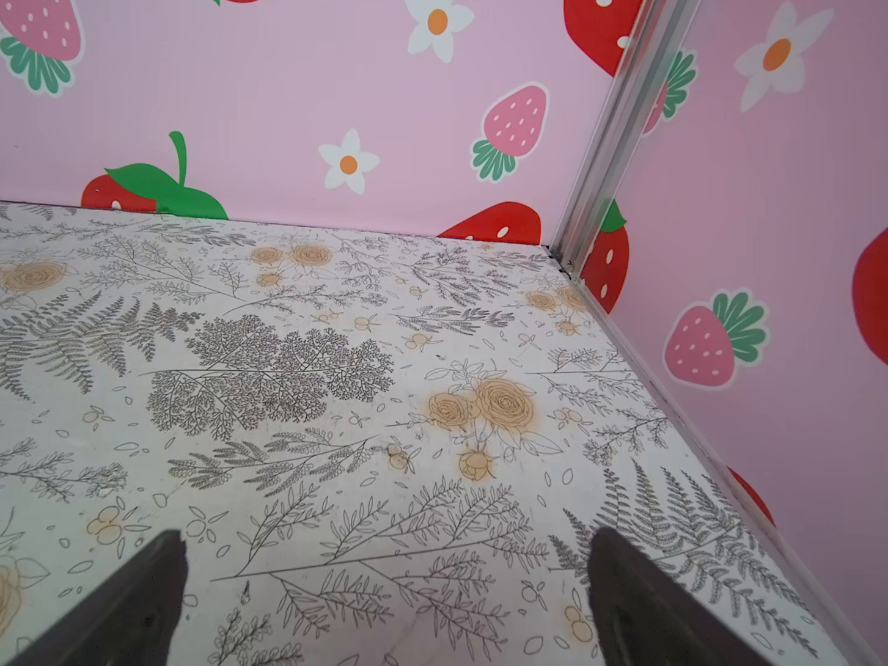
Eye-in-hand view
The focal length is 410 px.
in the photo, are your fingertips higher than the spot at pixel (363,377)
No.
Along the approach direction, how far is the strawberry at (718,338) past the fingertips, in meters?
About 0.216 m, forward only.
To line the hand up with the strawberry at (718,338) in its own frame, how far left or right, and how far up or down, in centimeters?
Move the gripper 26.2 cm right and 6.9 cm down.
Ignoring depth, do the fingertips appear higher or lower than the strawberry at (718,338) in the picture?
In the picture, the fingertips appear lower than the strawberry at (718,338).
